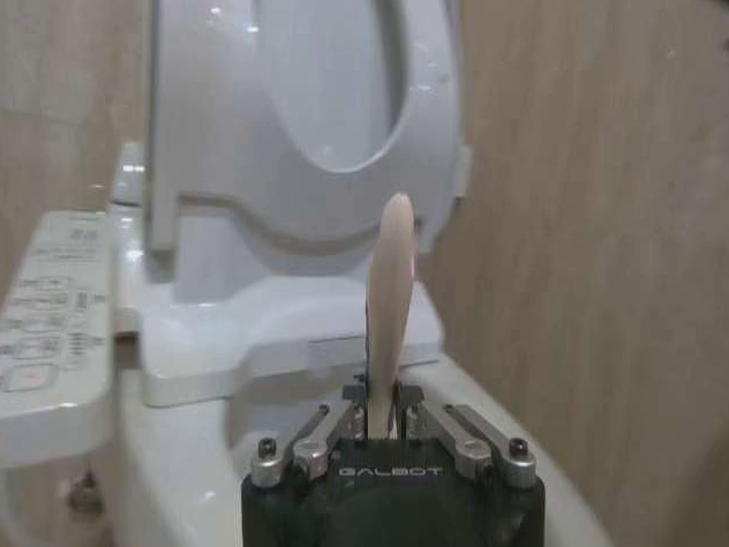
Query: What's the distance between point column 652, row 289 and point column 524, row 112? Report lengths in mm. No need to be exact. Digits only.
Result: 351
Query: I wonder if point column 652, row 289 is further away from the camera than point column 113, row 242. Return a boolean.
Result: True
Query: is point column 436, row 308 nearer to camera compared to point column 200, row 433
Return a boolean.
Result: False
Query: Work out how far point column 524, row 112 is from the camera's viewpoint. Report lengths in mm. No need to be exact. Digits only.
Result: 775
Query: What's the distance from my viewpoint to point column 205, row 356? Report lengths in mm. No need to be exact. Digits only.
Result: 337
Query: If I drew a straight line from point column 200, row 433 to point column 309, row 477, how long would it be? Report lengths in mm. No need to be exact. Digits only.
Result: 223
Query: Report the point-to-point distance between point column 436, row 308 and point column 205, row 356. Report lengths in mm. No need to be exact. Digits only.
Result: 714
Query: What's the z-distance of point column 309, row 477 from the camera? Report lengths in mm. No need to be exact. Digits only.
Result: 116
